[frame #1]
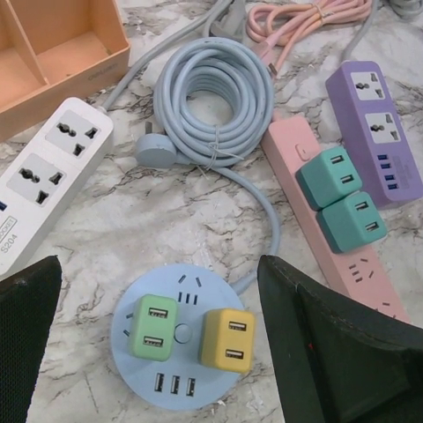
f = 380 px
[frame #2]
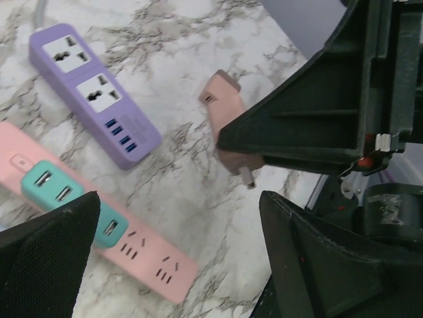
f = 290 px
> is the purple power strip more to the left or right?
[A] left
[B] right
A
